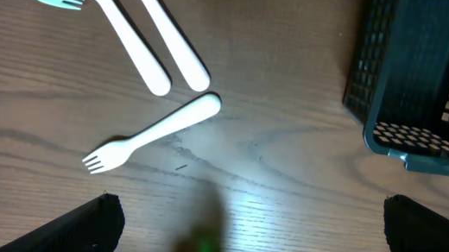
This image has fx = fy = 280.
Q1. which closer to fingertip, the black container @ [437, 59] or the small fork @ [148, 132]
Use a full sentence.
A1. Of the small fork @ [148, 132] and the black container, the fingertips are closer to the small fork.

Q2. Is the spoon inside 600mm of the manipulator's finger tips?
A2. Yes.

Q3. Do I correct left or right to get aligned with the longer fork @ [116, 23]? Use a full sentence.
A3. In this image, the longer fork @ [116, 23] sits on the gripper's left.

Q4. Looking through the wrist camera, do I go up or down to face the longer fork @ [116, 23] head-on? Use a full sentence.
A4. Per the wrist feed, pointing the jaws at the longer fork @ [116, 23] needs a move up.

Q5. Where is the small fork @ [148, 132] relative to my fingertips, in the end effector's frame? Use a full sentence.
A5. In the gripper frame, the offset from the fingertips to the small fork @ [148, 132] is 106mm to the left, 77mm down and 183mm forward.

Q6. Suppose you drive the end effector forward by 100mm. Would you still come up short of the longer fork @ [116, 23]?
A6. Yes.

